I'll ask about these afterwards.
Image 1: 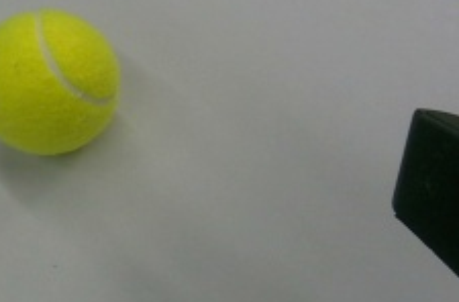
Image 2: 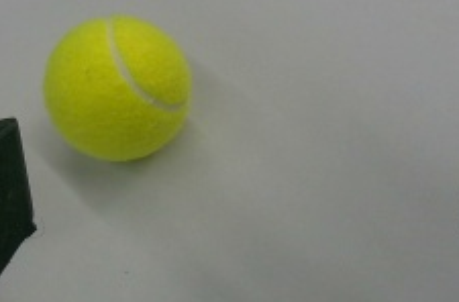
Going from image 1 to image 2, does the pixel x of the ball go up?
Yes.
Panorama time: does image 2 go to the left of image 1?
Yes.
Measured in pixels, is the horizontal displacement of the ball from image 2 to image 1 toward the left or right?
Left.
